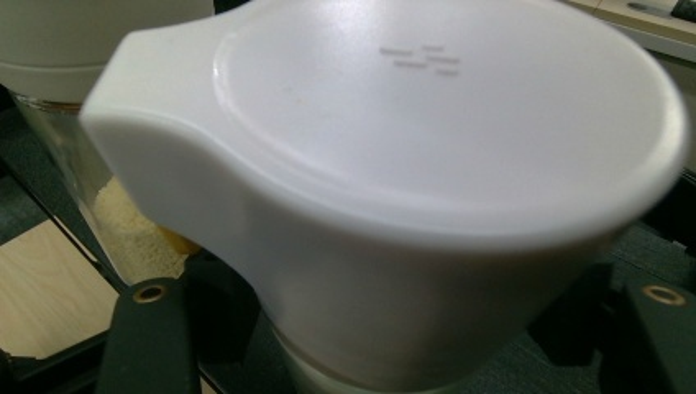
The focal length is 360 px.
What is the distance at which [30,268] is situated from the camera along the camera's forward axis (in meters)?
0.487

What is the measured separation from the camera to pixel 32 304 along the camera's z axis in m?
0.452

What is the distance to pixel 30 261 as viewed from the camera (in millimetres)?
493

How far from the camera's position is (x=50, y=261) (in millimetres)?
495

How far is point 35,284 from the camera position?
47.1 cm
